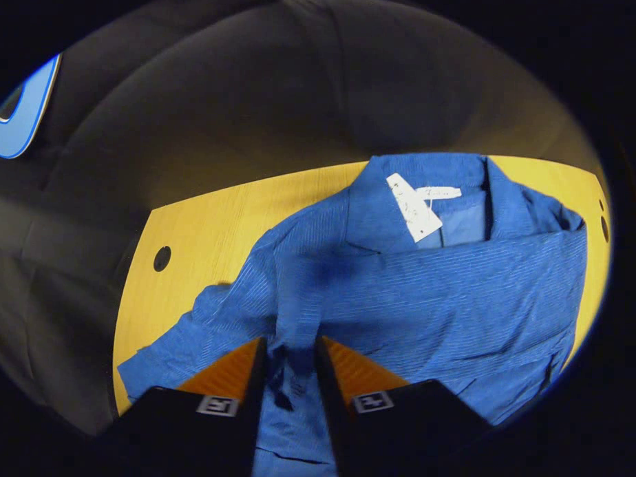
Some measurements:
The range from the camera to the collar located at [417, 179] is 0.250 meters.
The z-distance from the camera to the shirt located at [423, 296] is 0.192 meters.
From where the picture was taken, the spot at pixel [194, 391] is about 0.064 meters away.
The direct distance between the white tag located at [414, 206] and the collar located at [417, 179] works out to 0.046 meters.
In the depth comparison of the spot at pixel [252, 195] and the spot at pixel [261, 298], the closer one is the spot at pixel [261, 298].
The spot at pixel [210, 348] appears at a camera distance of 0.225 meters.
